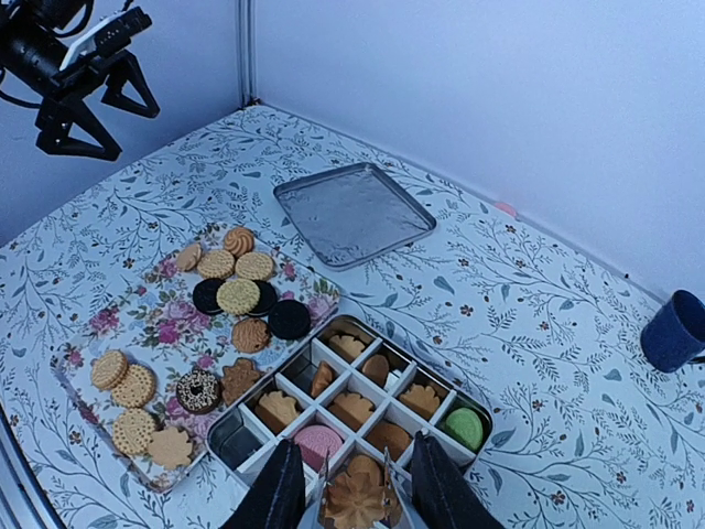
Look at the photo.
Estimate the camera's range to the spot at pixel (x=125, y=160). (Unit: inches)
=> approximately 25.4 inches
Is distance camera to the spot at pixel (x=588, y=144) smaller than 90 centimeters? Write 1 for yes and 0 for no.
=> 1
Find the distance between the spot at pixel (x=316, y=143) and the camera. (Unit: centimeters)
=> approximately 67.1 centimeters
